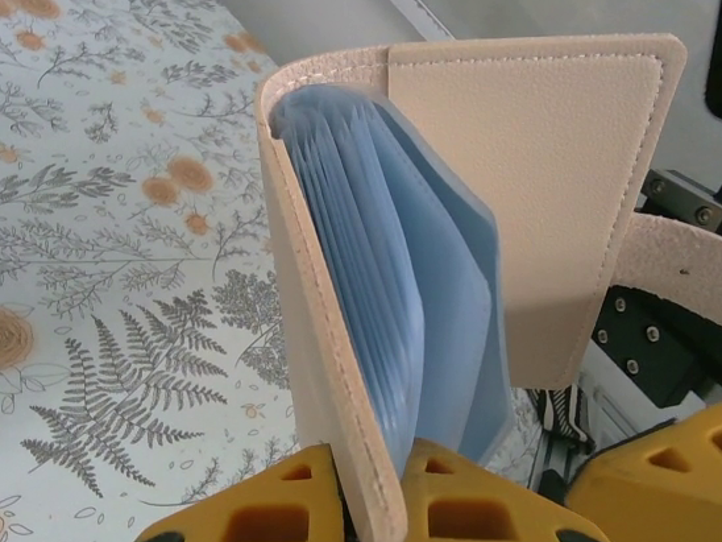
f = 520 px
Q: Is the point at (x=24, y=435) at a shallower depth than the point at (x=519, y=499)?
A: no
Q: Is the point at (x=534, y=401) at a shallower depth than the point at (x=125, y=120)?
A: no
Q: Is the point at (x=638, y=288) at a shallower depth than the point at (x=268, y=285)?
A: yes
Q: The point at (x=111, y=90) — depth? Answer in a sentence.
A: It's about 44.9 cm away.
